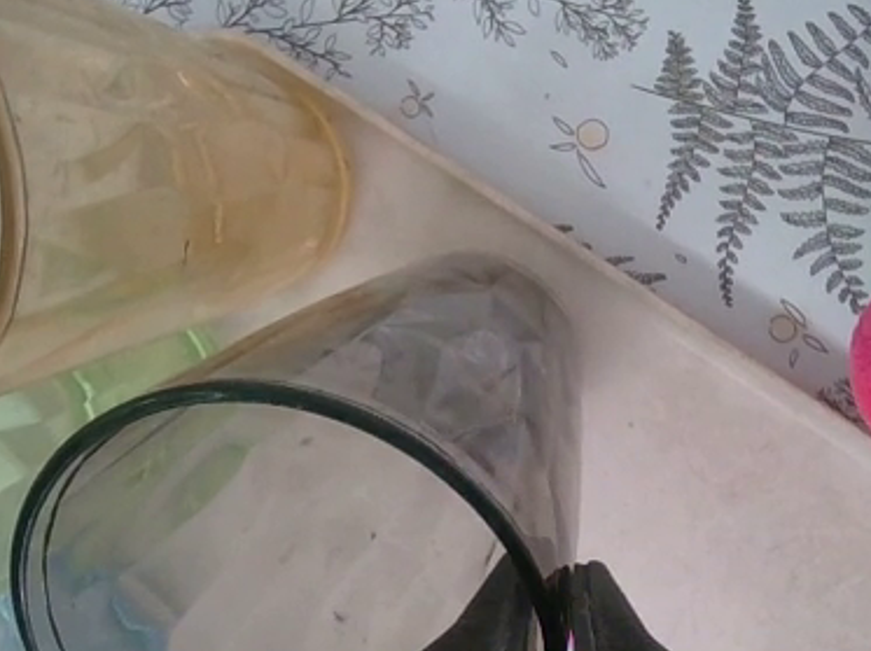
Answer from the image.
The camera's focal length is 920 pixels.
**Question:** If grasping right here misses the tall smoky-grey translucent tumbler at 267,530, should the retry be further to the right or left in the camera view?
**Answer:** left

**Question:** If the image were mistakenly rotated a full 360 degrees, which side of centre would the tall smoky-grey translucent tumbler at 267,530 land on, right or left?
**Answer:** left

